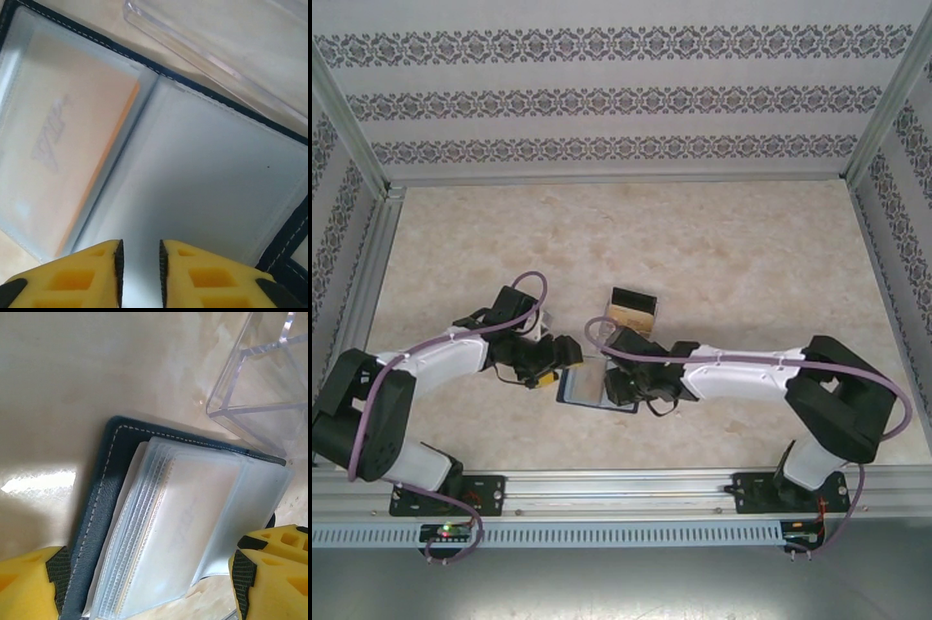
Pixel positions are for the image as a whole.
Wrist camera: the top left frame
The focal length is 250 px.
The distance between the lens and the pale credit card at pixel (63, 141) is 11.6 cm.
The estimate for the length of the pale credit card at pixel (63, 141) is 9.4 cm.
